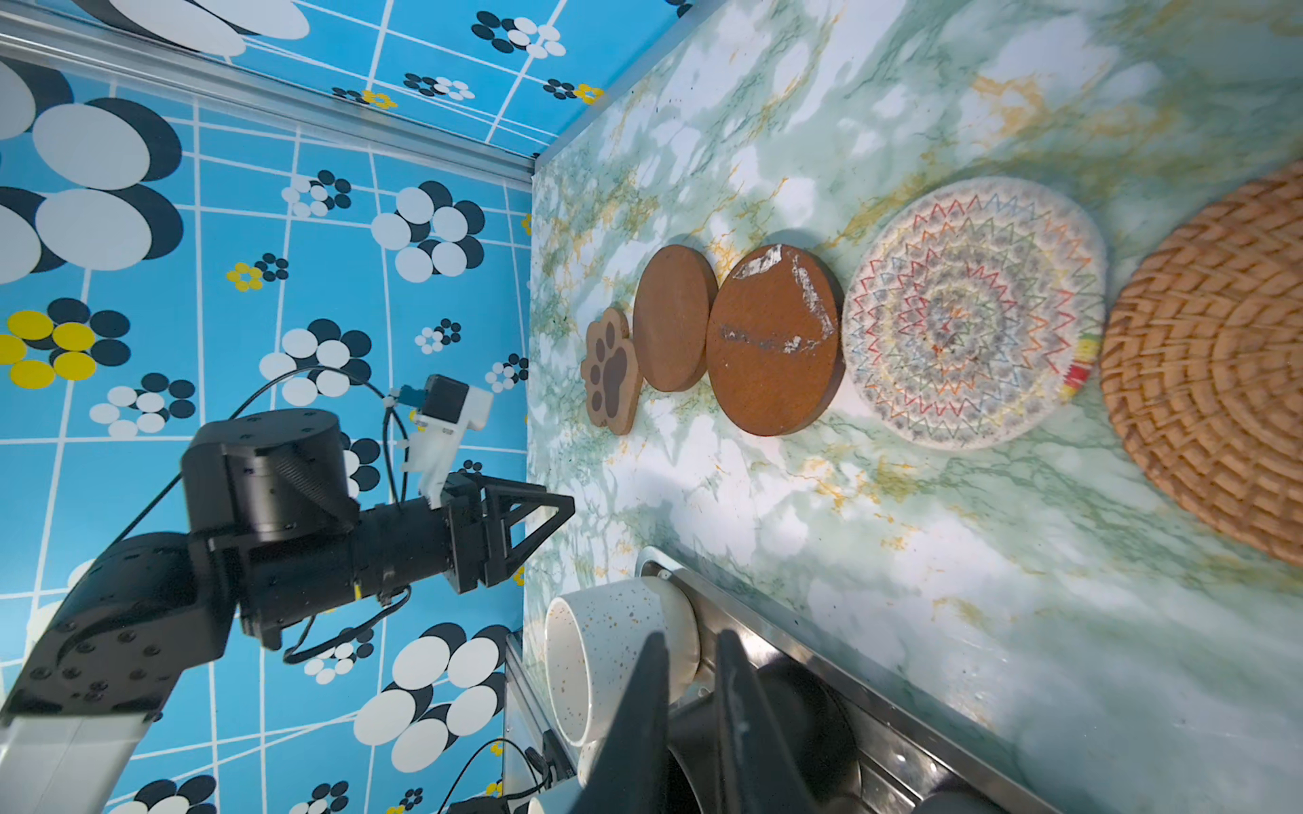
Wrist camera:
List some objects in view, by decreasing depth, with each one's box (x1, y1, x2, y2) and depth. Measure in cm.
- paw-shaped coaster: [581, 308, 643, 435], 45.0 cm
- round brown coaster: [632, 245, 718, 392], 34.7 cm
- white speckled mug: [544, 577, 700, 745], 29.9 cm
- round brown coaster: [706, 244, 844, 436], 27.2 cm
- metal dish rack: [635, 547, 1058, 814], 22.1 cm
- colorful woven coaster: [843, 177, 1106, 450], 18.8 cm

